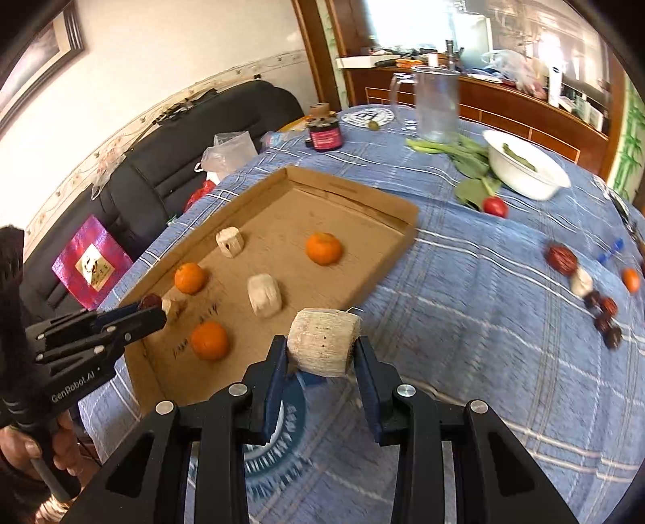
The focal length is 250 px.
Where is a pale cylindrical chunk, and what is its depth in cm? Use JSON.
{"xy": [321, 339], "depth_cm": 10.8}
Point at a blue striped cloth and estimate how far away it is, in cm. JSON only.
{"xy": [471, 315], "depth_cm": 17.9}
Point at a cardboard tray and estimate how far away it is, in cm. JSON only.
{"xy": [296, 202], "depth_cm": 31.9}
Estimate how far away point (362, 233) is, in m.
0.26
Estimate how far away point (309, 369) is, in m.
0.11
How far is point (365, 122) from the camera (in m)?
0.46
